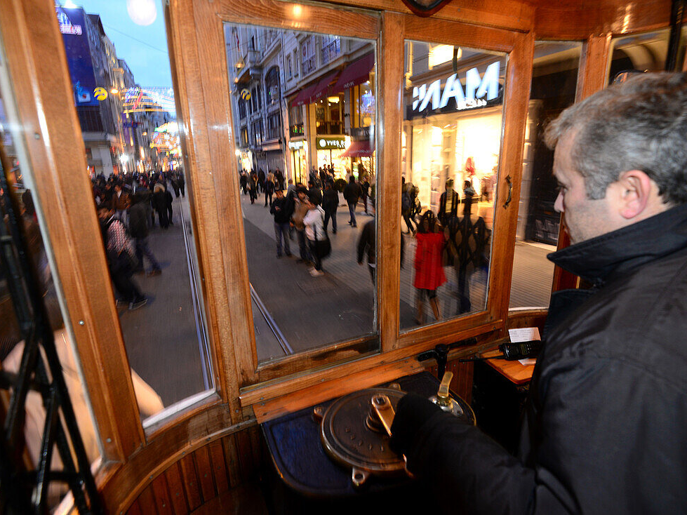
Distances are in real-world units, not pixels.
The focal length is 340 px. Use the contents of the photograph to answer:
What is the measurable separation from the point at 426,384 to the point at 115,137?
3027cm

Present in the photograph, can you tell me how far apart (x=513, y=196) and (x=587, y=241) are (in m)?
1.84

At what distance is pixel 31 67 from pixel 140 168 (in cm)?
4345

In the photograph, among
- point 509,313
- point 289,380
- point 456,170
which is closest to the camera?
point 289,380

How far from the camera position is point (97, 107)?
1960cm

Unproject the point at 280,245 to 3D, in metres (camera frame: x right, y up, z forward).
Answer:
(-1.68, 0.31, 9.12)

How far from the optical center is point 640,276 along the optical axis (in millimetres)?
862

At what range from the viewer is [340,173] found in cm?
1845

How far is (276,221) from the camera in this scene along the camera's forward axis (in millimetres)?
8827

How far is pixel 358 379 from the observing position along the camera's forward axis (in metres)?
2.39

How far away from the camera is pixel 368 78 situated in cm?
1033

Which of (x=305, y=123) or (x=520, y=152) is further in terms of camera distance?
(x=305, y=123)

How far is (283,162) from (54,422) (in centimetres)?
2731

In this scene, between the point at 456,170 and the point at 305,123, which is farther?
the point at 305,123

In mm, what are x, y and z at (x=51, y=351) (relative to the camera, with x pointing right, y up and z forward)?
(-1044, -338, 1228)

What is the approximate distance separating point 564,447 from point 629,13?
347 cm

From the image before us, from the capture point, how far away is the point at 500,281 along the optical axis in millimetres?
2941

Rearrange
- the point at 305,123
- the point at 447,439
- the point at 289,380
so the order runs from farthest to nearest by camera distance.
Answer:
the point at 305,123 > the point at 289,380 > the point at 447,439

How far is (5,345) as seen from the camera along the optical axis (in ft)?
4.98

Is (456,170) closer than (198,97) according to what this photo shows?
No

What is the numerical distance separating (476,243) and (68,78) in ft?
14.0

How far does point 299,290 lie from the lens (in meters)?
6.68

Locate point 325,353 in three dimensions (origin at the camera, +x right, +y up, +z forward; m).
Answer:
(-0.12, -0.68, 2.43)
